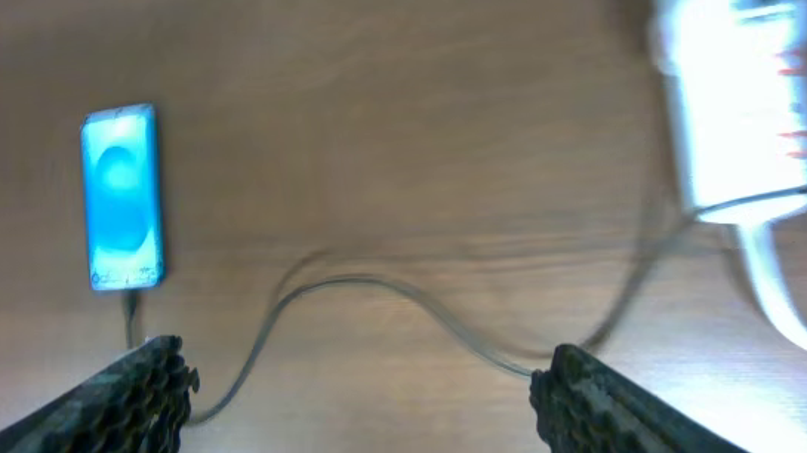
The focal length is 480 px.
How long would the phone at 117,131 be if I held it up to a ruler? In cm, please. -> approx. 16.3 centimeters
